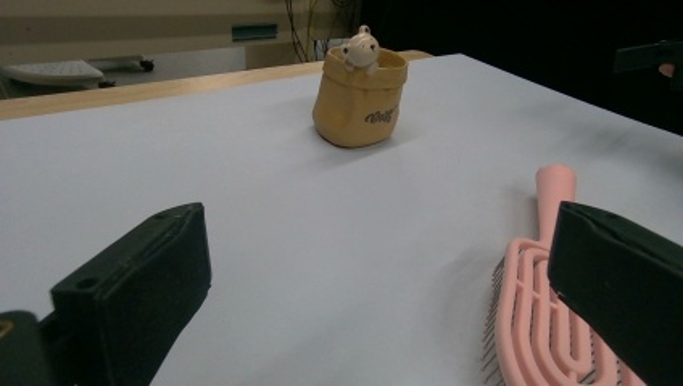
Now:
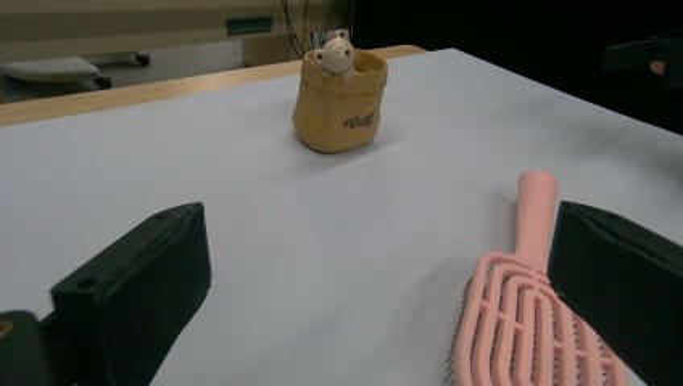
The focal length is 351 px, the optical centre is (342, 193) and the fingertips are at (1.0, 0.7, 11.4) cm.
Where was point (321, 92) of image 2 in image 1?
[344, 86]
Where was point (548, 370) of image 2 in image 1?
[586, 347]
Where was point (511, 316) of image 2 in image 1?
[545, 296]
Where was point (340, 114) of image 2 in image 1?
[362, 109]
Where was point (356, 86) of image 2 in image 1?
[379, 80]
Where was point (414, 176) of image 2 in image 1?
[434, 170]
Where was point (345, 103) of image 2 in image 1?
[367, 98]
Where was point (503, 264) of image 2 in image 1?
[532, 249]
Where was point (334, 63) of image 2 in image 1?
[359, 57]
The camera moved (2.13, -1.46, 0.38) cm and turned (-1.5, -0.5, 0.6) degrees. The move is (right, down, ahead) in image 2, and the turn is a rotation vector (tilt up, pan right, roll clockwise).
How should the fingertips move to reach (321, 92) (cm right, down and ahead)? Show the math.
In image 1: (344, 86)
Lens distortion: small
Without the rotation = (344, 86) rotated by (1.5, 0.5, -0.6) degrees = (346, 76)
Disparity in x = 346 - 321 = 25 px
Pixels from centre = 346 - 342 = 4 px
Depth = (focal length * move right - pixels from centre * move ahead) / disparity = (351 * 2.13 - 4 * 0.38) / 25 = (747.63 - 1.52) / 25 = 746.11 / 25 = 29.8 cm
Right of the camera = (x - centre x) * depth / focal length = (321 - 342) * 29.8 / 351 = -1.8 cm
Down from the camera = (y - centre y) * depth / focal length = (92 - 193) * 29.8 / 351 = -8.6 cm
Offset = (right, down, depth) - fingertips = (-1.8, -8.6, 29.8) - (1.0, 0.7, 11.4) = (-2.8, -9.3, 18.4) cm
Would the fingertips close on that exact spot? no
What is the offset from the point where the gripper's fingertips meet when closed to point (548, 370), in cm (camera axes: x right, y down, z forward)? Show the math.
In image 1: (586, 347)
Lens distortion: small
Without the rotation = (586, 347) rotated by (1.5, 0.5, -0.6) degrees = (589, 335)
Disparity in x = 589 - 548 = 41 px
Pixels from centre = 589 - 342 = 247 px
Depth = (focal length * move right - pixels from centre * move ahead) / disparity = (351 * 2.13 - 247 * 0.38) / 41 = (747.63 - 93.86) / 41 = 653.77 / 41 = 15.9 cm
Right of the camera: about 9.4 cm
Down from the camera: about 8.1 cm
Offset = (right, down, depth) - fingertips = (9.4, 8.1, 15.9) - (1.0, 0.7, 11.4) = (8.4, 7.4, 4.5) cm
Would the fingertips close on that exact spot? no
